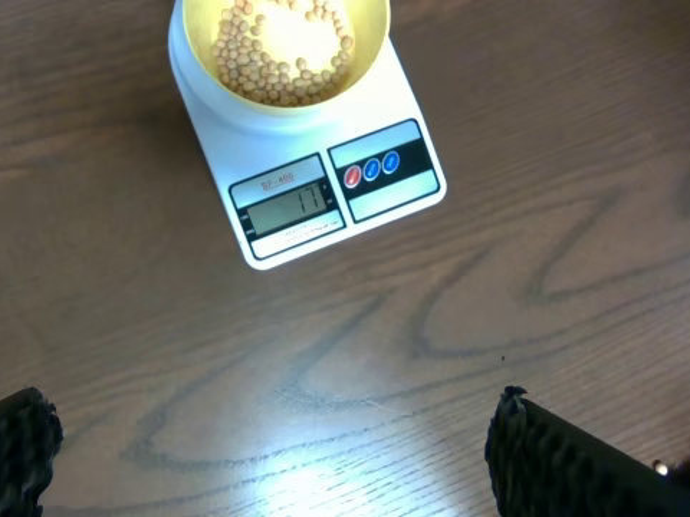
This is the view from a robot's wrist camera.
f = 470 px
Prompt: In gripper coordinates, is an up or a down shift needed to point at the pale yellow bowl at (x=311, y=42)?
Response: Up

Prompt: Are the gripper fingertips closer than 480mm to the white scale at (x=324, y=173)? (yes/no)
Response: Yes

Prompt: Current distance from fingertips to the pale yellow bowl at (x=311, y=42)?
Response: 276mm

